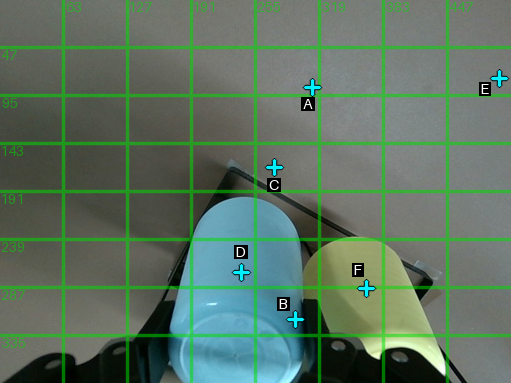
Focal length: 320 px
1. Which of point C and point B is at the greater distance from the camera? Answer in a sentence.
Looking at point C and point B, the one further back is point C.
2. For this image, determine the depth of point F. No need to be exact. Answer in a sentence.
From the lens, point F is about 8 inches away.
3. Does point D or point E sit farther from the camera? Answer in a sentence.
Between point D and point E, the greater distance from the camera belongs to point E.
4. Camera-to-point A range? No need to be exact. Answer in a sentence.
Judging by eye, point A is 11 inches from the camera.
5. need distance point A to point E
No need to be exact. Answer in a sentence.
As the crow flies, point A to point E is 6 inches.
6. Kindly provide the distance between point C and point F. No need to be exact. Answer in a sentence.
Point F lies at a distance from point C of about 5 inches.
